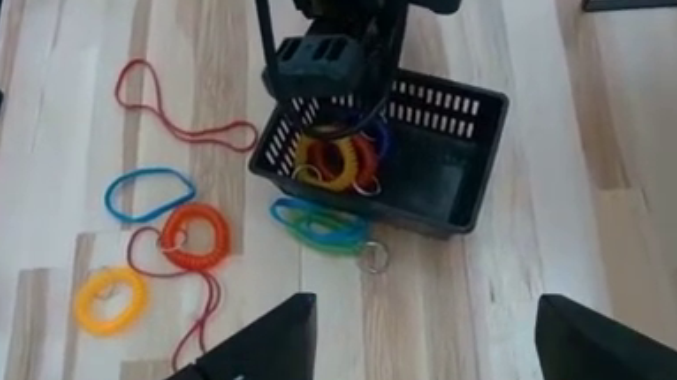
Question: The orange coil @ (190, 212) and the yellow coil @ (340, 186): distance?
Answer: 12.1 cm.

